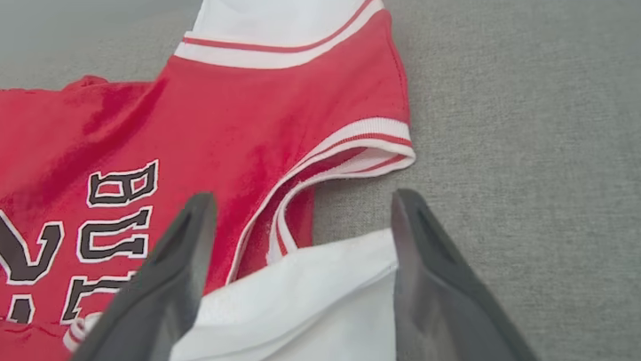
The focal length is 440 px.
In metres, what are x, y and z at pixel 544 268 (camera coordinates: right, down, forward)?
(0.081, 0.032, 0.164)

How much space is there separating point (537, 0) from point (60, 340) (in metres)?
0.294

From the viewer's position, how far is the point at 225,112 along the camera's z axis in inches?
9.02

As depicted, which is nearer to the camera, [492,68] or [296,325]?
[296,325]

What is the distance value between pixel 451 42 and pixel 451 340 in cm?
20.2

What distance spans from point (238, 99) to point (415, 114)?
0.092 metres

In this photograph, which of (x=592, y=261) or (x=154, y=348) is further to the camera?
(x=592, y=261)

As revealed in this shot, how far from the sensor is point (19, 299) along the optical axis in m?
0.230

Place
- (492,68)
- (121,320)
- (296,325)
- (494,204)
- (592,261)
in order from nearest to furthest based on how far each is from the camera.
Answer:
(121,320)
(296,325)
(592,261)
(494,204)
(492,68)

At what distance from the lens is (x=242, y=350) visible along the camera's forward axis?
0.140 meters

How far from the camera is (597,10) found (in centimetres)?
21.8

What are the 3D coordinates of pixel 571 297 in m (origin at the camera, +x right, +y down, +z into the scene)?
(0.086, 0.040, 0.156)

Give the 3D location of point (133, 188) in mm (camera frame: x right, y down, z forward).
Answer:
(-102, 5, 234)

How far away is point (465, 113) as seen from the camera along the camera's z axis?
0.213 metres

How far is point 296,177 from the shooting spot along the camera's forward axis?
0.196 meters

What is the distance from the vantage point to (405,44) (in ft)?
0.827

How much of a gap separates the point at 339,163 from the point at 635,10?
0.528 ft

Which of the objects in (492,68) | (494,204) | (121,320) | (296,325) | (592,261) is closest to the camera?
(121,320)

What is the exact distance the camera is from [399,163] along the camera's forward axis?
0.201 meters

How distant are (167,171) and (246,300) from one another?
0.106 m

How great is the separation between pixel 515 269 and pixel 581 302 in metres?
0.023

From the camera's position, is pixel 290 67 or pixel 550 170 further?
pixel 290 67

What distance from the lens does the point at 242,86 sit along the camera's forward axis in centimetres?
23.3
